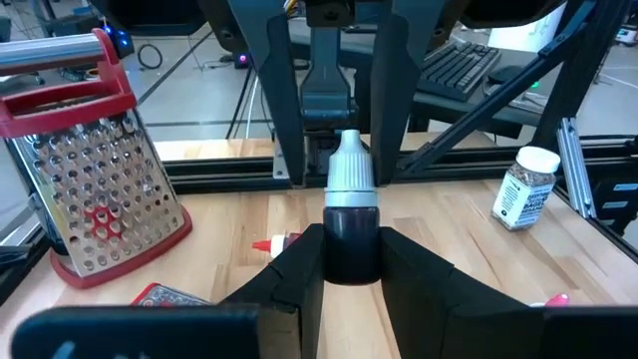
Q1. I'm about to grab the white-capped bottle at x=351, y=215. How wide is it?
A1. 16 mm

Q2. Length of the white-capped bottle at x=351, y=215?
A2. 50 mm

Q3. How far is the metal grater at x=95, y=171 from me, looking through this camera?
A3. 319 mm

